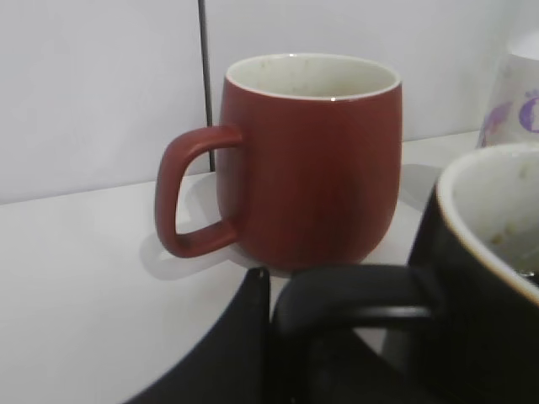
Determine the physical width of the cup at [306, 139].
101 millimetres
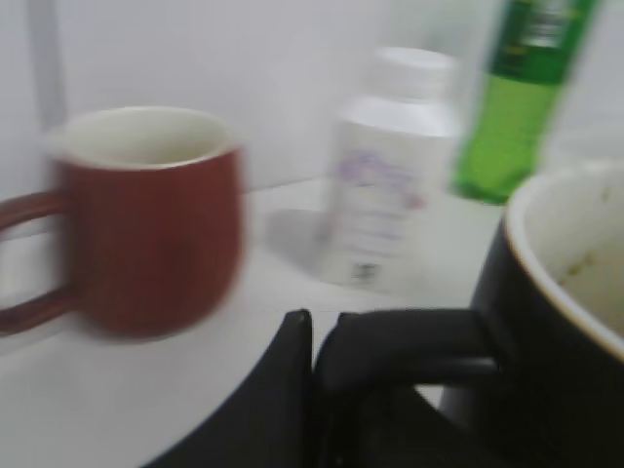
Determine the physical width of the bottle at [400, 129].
53 millimetres
